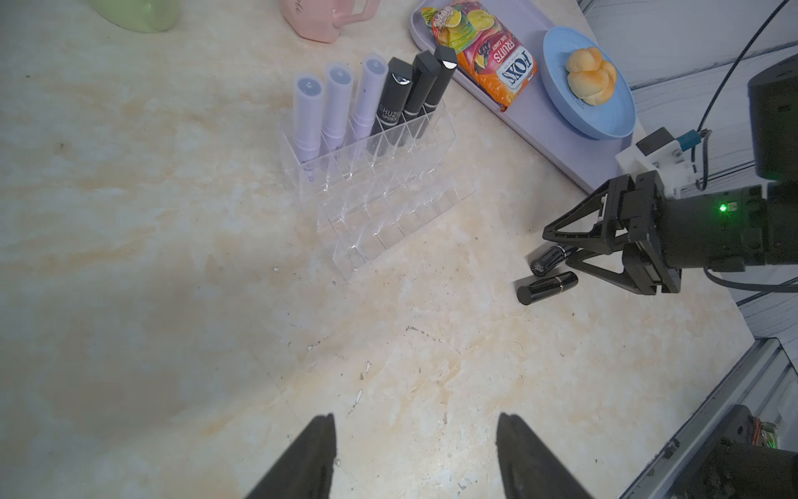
Test item: indicate whether the pink mug is located left or right of the gripper.

left

How far forward of the tool tip is the pink mug, along the tool axis?

about 272mm

